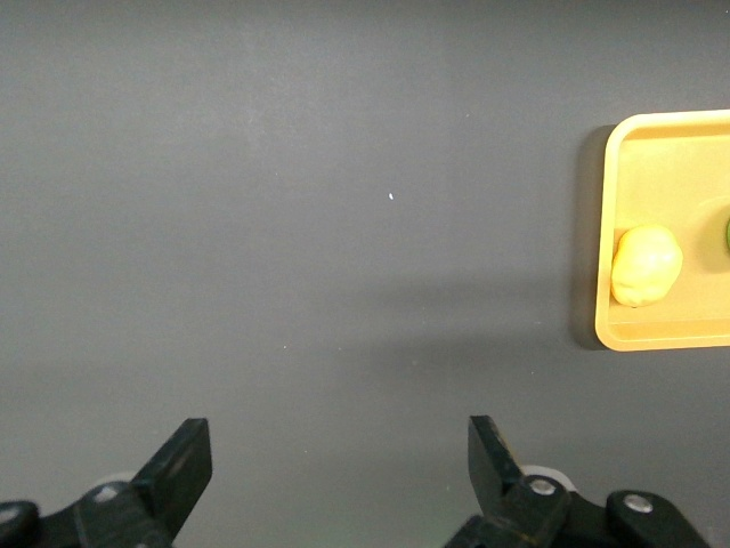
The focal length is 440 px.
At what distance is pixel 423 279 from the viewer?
0.52 m

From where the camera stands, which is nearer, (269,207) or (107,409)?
(269,207)

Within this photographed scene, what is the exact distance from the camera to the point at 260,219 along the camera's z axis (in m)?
0.51

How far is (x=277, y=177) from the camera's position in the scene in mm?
496

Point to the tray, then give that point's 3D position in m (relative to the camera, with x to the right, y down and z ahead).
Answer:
(605, 228), at (0.260, -0.055, 0.482)

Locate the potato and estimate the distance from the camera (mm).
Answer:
[646, 265], 466 mm

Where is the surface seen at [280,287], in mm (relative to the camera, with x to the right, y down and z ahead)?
(-105, 10, 523)

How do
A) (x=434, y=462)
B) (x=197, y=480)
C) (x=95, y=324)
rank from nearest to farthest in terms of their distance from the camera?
(x=197, y=480)
(x=95, y=324)
(x=434, y=462)

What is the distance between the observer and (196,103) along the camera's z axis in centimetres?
47.8

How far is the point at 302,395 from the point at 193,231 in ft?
0.78

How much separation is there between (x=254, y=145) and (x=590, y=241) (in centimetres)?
39.9

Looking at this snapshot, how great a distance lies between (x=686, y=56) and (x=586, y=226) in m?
0.20

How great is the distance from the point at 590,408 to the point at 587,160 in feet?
1.01

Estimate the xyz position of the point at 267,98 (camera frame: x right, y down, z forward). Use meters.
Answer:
(-0.110, -0.195, 0.477)

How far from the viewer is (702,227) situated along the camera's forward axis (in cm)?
50.8

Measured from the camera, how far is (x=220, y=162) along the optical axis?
0.49 meters

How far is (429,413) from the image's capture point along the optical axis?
22.01 inches

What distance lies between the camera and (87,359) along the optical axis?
0.54 m

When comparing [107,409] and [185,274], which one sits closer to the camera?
[185,274]
